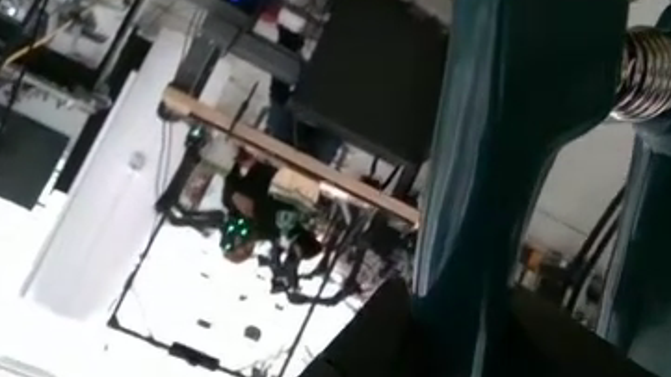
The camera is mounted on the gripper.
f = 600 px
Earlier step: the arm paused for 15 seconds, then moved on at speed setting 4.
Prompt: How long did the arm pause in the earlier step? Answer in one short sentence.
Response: The arm paused for 15 seconds.

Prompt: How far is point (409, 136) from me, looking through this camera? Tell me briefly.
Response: Maybe 2.22 meters.

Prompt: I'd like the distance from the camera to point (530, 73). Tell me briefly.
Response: Looks like 0.07 meters.

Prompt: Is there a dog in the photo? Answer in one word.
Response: No

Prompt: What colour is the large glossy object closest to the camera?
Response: Dark teal

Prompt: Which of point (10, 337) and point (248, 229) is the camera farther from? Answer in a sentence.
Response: The more distant is point (10, 337).

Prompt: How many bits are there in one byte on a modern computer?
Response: Eight bits

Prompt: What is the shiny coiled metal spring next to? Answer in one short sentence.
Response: The spring is next to the large, smooth teal pieces in the foreground.

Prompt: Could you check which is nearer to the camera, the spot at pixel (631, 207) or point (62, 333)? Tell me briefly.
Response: The spot at pixel (631, 207).

